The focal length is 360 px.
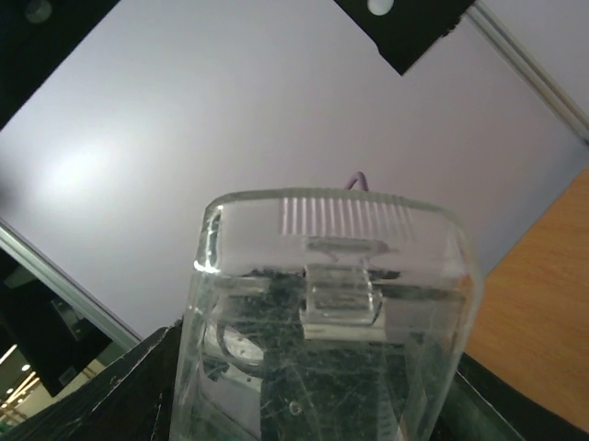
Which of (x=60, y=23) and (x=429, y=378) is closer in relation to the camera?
(x=429, y=378)

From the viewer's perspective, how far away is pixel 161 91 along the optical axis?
2.387 feet

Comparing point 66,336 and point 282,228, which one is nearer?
point 282,228

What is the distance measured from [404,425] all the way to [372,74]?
78.8 cm

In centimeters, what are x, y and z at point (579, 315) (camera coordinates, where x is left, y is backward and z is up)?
(-41.4, -51.6, -14.1)

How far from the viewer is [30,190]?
73.3cm

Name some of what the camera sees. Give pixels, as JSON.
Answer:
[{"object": "clear plastic cover", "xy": [331, 303]}]

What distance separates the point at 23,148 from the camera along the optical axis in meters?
0.721

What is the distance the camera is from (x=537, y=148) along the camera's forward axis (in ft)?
2.656

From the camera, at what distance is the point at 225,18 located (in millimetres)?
723

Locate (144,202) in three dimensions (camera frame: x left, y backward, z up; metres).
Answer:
(0.306, -0.750, 0.032)

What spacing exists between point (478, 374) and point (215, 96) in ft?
2.467

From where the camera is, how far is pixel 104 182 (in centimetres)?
74.0

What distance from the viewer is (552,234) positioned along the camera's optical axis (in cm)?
68.0

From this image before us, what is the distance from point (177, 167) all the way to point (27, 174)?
0.992 ft

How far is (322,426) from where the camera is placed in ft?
0.218

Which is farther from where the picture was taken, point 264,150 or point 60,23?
point 60,23

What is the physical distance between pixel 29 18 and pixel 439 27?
192.0 cm
